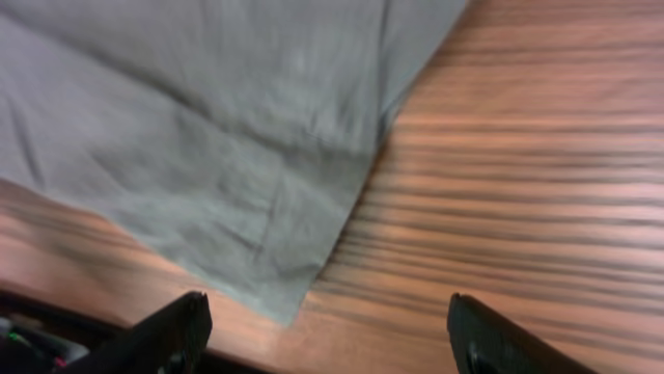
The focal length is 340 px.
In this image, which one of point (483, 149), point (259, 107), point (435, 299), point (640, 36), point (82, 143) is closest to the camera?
point (640, 36)

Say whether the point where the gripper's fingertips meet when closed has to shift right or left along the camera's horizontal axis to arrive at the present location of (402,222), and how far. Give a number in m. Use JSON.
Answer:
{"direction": "right", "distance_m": 0.031}

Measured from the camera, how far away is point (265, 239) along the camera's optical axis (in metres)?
0.174

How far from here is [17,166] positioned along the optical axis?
0.733ft

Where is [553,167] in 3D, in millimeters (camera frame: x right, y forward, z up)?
(74, 109, 6)

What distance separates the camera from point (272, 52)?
0.122m

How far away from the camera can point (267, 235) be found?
0.563 feet

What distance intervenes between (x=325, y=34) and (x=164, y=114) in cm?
8.8

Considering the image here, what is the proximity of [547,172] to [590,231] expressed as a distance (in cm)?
2.8

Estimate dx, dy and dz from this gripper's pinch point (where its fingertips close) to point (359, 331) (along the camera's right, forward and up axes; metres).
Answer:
(0.017, 0.094, -0.047)

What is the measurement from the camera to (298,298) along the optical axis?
0.624ft

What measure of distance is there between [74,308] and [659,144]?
0.434m

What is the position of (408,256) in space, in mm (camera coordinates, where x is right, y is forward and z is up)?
(35, 149, -31)

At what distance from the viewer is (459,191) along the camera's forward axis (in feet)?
0.410

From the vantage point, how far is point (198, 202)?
17.8 centimetres

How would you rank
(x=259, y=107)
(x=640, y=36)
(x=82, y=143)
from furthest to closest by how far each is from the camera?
(x=82, y=143), (x=259, y=107), (x=640, y=36)

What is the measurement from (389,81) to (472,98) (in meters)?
0.027

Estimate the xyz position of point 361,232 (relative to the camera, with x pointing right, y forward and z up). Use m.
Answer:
(0.015, 0.151, -0.021)

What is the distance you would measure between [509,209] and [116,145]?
0.189 m

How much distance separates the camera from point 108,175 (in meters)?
0.193

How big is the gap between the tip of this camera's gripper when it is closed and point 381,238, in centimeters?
6.0

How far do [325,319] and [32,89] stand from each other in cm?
20.2

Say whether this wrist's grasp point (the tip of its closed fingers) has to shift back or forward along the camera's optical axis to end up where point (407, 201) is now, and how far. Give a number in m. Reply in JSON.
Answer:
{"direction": "forward", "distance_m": 0.040}

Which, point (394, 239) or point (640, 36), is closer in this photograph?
point (640, 36)

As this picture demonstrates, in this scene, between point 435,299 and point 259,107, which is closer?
point 259,107

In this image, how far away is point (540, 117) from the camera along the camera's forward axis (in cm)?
10.3

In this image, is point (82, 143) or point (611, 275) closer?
point (611, 275)
